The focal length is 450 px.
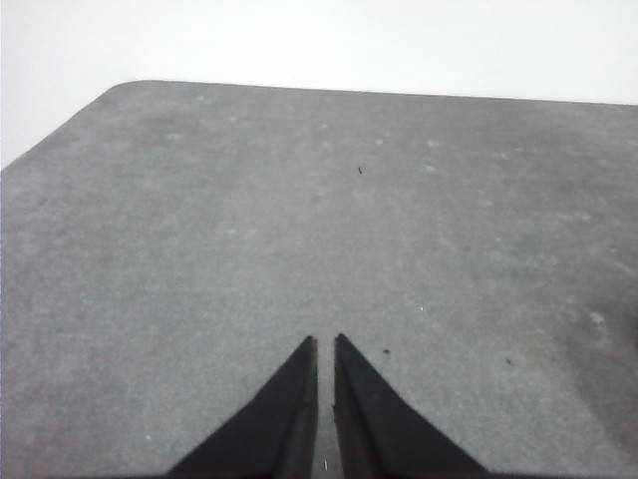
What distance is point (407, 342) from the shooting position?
279 mm

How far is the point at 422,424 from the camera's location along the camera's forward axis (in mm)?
79

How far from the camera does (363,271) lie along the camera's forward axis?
0.335 meters

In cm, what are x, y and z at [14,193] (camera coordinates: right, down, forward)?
(-27.6, -4.1, 40.1)

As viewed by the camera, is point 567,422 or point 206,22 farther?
point 206,22

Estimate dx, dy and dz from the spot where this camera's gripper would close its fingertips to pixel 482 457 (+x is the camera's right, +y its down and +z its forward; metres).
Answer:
(0.075, 0.076, 0.097)

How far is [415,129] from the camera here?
1.927 feet

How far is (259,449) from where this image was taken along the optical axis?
0.073 m

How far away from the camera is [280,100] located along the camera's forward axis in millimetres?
654

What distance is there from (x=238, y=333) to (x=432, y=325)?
12.3cm

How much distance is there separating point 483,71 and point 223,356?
2.048 feet

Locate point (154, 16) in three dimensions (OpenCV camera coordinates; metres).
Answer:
(-0.244, -0.316, 0.644)

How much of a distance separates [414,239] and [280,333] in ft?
0.493

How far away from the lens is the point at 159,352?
0.264 meters

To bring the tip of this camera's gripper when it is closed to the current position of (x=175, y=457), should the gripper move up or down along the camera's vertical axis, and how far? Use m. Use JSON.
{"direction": "down", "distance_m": 0.072}

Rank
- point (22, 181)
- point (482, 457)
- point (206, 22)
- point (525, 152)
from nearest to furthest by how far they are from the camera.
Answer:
point (482, 457) < point (22, 181) < point (525, 152) < point (206, 22)

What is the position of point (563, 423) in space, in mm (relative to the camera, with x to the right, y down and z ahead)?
(124, 96, 238)

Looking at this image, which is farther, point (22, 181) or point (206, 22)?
point (206, 22)

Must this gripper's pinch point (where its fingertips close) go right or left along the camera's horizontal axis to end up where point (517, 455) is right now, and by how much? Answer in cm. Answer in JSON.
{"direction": "right", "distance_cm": 9.3}

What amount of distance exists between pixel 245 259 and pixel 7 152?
63.8 centimetres

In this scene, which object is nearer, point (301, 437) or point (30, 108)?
point (301, 437)

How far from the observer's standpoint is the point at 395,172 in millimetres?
478

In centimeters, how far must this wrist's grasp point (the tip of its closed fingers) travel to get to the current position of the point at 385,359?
15.3

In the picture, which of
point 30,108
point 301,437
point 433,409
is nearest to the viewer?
point 301,437

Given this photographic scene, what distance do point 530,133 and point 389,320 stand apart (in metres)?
0.424

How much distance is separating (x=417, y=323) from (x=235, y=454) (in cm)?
23.5

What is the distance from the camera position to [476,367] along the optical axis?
0.873 feet
